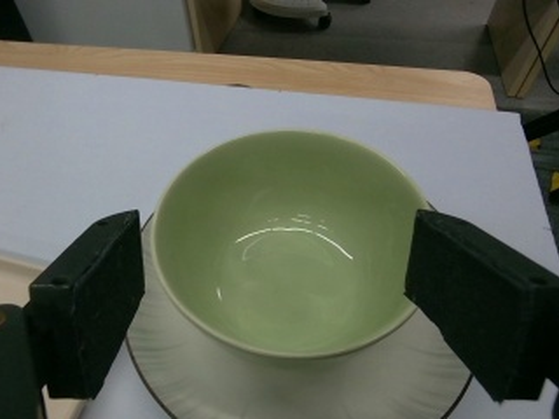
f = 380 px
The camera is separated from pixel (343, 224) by 21.8 cm.
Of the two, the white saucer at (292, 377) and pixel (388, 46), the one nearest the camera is the white saucer at (292, 377).
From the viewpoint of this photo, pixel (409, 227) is 18.1 cm away.
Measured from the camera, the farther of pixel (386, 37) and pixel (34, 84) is pixel (386, 37).
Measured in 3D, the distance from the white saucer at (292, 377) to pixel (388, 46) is 156.5 cm.
